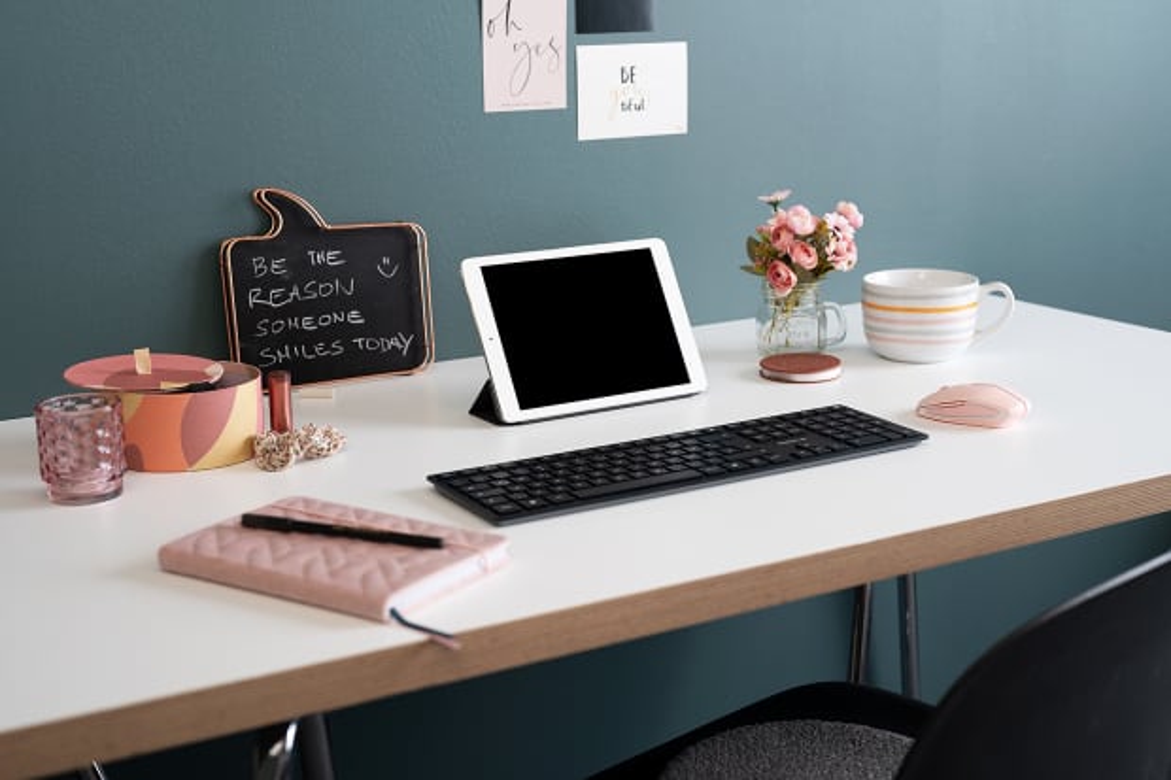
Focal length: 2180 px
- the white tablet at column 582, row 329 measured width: 19 cm
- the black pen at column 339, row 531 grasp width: 1 cm
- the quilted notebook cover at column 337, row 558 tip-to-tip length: 24 cm
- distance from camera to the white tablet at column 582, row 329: 193 cm
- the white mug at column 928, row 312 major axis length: 14 cm
